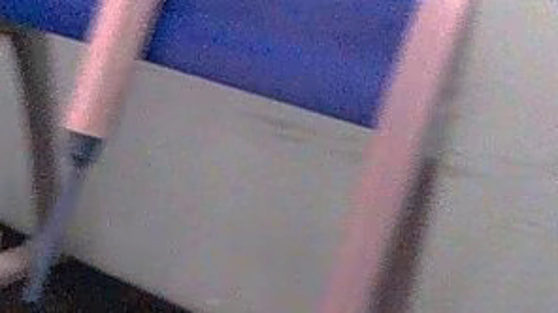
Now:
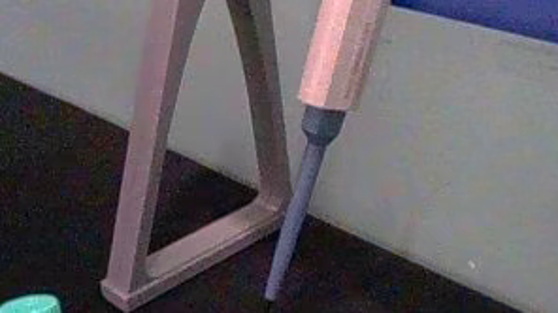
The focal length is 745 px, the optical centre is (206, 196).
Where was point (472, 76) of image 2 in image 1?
[214, 138]
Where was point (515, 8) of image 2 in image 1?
[230, 68]
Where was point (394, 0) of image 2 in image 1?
[146, 57]
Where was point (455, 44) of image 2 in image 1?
[202, 112]
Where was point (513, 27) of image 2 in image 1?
[228, 81]
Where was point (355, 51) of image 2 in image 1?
[111, 91]
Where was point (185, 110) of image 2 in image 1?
out of view
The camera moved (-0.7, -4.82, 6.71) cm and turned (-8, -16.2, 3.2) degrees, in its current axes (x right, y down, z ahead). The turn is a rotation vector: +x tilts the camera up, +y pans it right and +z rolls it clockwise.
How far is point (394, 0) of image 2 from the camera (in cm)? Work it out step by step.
Match in image 1: (146, 57)
Lens distortion: small
With the camera's turn undone = (146, 57) rotated by (8, 16.2, -3.2) degrees = (350, -60)
Disparity in y = -60 − 0 = -60 px
Pixels from centre = -60 − 196 = -256 px
Depth = (focal length × move down − pixels from centre × move ahead) / disparity = (745 × (-4.82) − (-256) × 6.71) / (-60) = (-3590.9 − (-1717.76)) / (-60) = -1873.14 / (-60) = 31.2 cm
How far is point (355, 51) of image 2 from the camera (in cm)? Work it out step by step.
Match in image 1: (111, 91)
Lens distortion: small
With the camera's turn undone = (111, 91) rotated by (8, 16.2, -3.2) degrees = (315, -19)
Disparity in y = -19 − 51 = -70 px
Pixels from centre = -19 − 196 = -215 px
Depth = (focal length × move down − pixels from centre × move ahead) / disparity = (745 × (-4.82) − (-215) × 6.71) / (-70) = (-3590.9 − (-1442.65)) / (-70) = -2148.25 / (-70) = 30.7 cm
